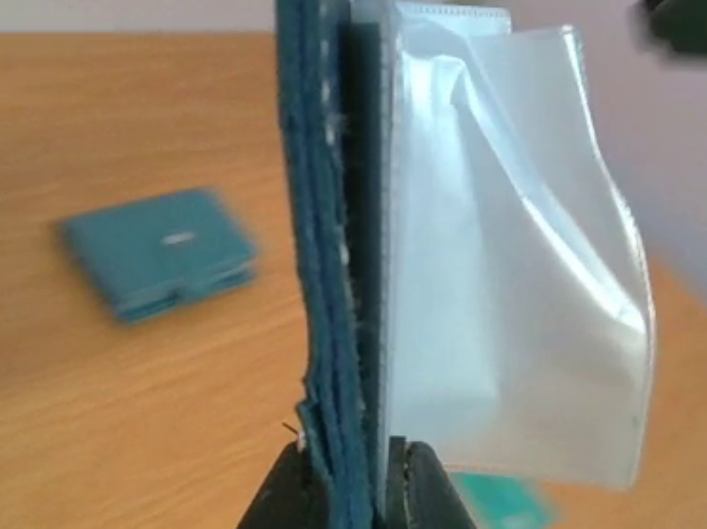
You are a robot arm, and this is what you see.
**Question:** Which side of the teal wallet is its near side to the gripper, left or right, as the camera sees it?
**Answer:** Right.

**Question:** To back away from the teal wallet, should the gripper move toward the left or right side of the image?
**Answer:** Right.

